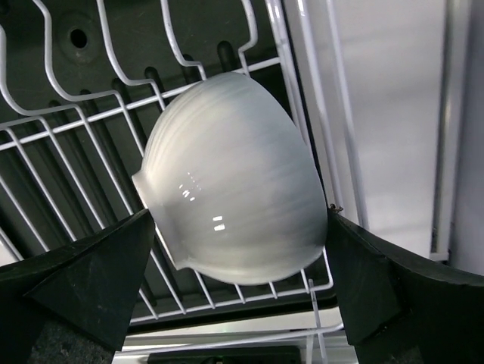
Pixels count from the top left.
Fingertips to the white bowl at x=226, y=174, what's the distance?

3.3cm

